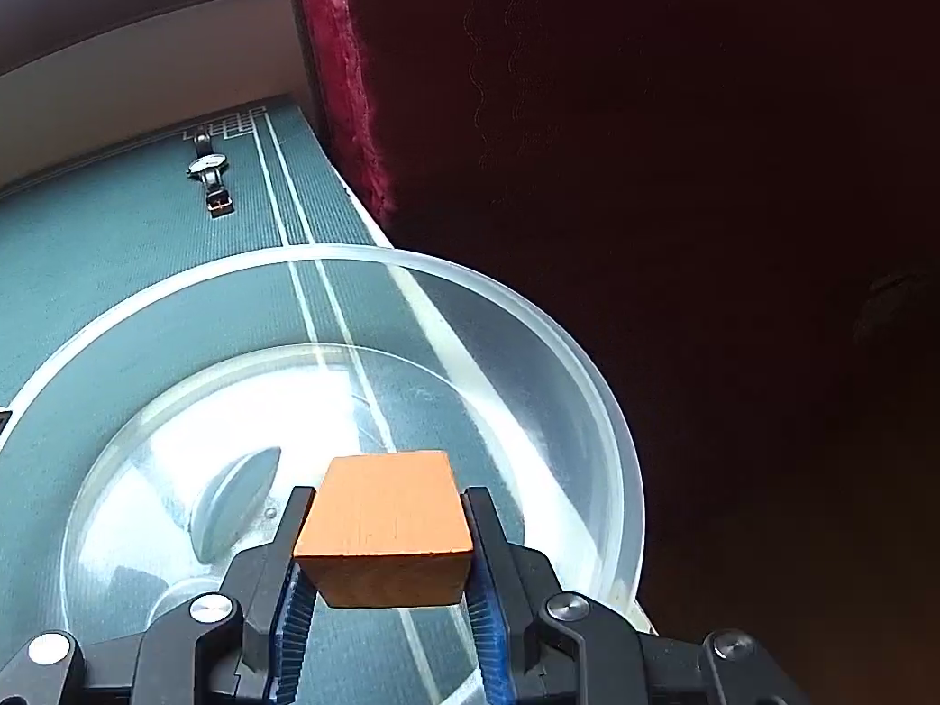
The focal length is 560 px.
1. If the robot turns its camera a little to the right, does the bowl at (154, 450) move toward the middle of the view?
No
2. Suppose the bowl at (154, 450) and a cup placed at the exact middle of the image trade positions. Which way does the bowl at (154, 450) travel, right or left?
Right
